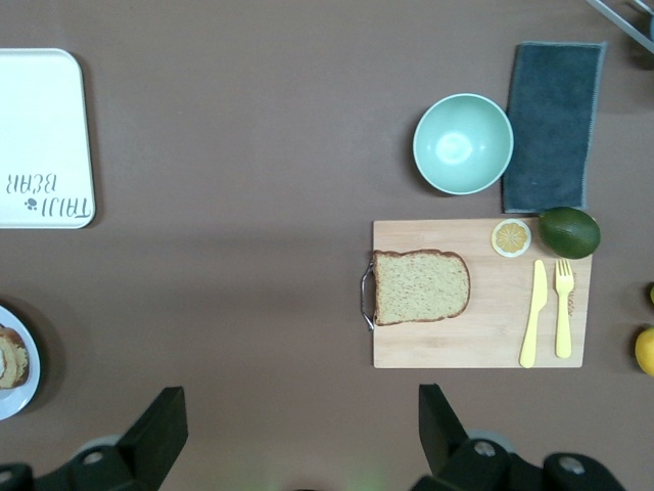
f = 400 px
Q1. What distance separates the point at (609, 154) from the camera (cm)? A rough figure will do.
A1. 57 cm

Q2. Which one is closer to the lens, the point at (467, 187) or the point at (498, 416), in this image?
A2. The point at (467, 187)

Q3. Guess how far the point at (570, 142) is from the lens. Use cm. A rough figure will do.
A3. 57 cm

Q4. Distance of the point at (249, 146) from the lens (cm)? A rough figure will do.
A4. 59 cm

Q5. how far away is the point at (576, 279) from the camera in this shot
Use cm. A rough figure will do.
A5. 60 cm

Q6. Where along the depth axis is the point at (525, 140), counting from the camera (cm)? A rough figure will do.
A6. 57 cm

